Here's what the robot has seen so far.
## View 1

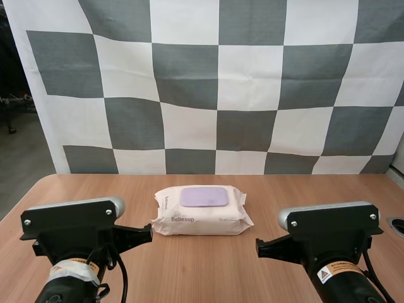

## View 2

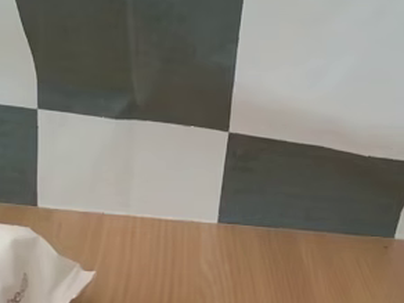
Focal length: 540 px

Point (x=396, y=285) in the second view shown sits 406 mm from the camera.
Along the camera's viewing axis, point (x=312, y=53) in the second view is 388 mm out.
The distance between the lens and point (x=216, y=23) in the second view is 377 mm.
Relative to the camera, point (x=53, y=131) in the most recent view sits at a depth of 441 mm.
